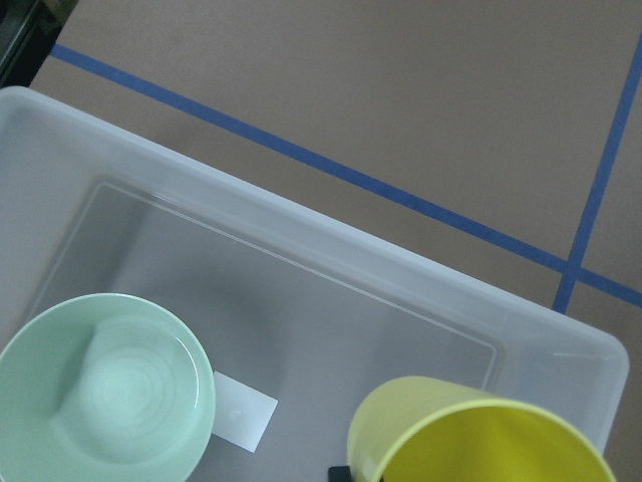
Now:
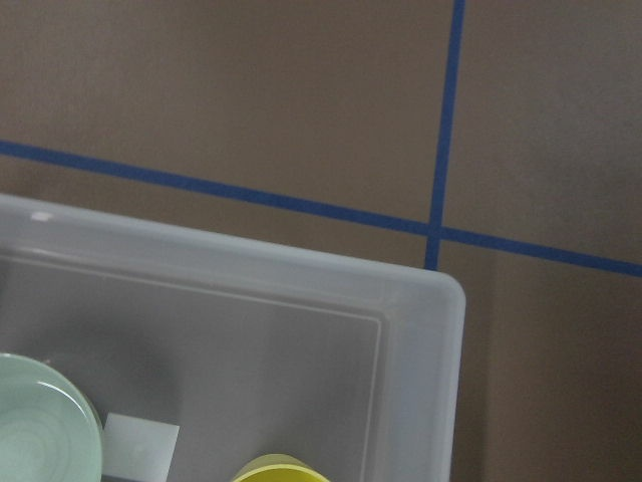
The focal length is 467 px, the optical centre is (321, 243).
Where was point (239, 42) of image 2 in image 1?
[408, 30]
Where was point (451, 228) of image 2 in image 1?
[591, 272]
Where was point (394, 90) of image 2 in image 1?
[561, 111]
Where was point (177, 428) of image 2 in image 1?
[275, 402]
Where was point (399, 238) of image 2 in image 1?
[532, 268]
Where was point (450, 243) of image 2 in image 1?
[586, 287]
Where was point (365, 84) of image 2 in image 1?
[531, 98]
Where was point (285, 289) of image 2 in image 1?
[404, 294]
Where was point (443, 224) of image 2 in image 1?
[583, 266]
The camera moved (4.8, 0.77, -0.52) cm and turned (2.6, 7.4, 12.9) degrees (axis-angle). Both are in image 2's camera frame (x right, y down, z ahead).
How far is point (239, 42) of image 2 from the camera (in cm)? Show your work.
Same point in image 1: (408, 30)
Lens distortion: small
Corrected for the turn = (408, 30) rotated by (-2.6, -7.4, -12.9) degrees = (300, 50)
Parallax in x = 300 - 239 = 61 px
Pixels from centre = 300 - 321 = -21 px
Depth = (focal length * move right - pixels from centre * move ahead) / parallax = (467 * 4.8 - (-21) * (-0.52)) / 61 = (2241.6 - 10.92) / 61 = 2230.68 / 61 = 36.6 cm
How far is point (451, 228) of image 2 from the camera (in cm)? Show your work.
Same point in image 1: (591, 272)
Lens distortion: small
Corrected for the turn = (591, 272) rotated by (-2.6, -7.4, -12.9) degrees = (518, 240)
Parallax in x = 518 - 451 = 67 px
Pixels from centre = 518 - 321 = 197 px
Depth = (focal length * move right - pixels from centre * move ahead) / parallax = (467 * 4.8 - 197 * (-0.52)) / 67 = (2241.6 - (-102.44)) / 67 = 2344.04 / 67 = 35.0 cm
